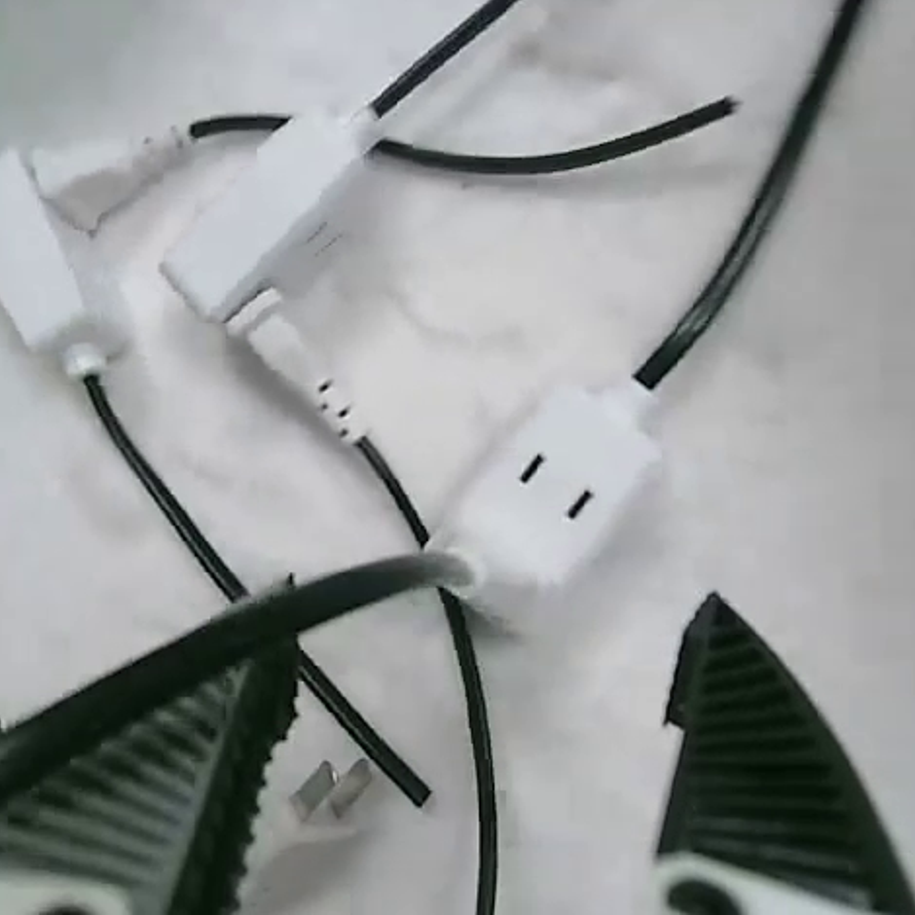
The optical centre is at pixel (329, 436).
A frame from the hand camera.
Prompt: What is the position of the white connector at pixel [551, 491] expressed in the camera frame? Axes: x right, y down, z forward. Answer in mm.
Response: (44, 10, 178)

